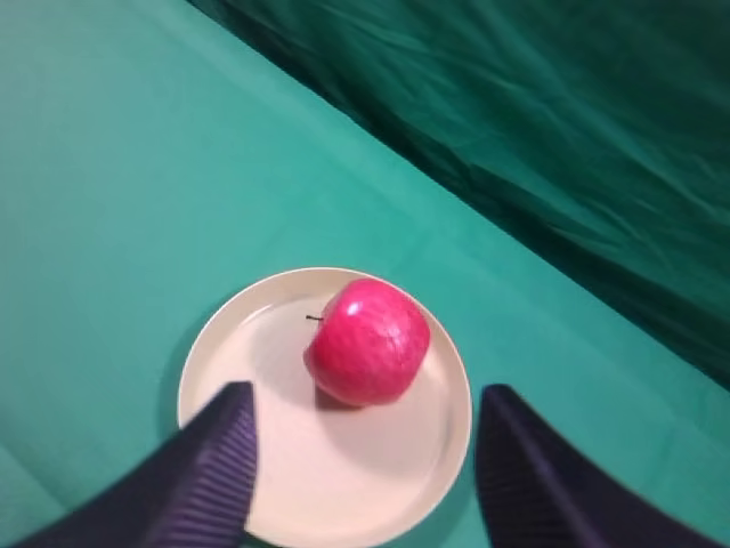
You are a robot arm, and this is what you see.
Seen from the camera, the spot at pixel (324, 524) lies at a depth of 32.5 centimeters.
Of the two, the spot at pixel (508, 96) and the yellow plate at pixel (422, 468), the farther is the spot at pixel (508, 96).
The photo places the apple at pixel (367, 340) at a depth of 31.5 centimeters.
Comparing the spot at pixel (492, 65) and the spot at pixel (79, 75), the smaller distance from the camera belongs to the spot at pixel (492, 65).
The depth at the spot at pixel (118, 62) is 49.1 centimeters.
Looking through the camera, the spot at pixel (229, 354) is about 36.8 centimeters away.
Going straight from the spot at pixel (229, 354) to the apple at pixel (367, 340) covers 10.6 centimeters.
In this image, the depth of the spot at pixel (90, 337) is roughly 36.6 centimeters.
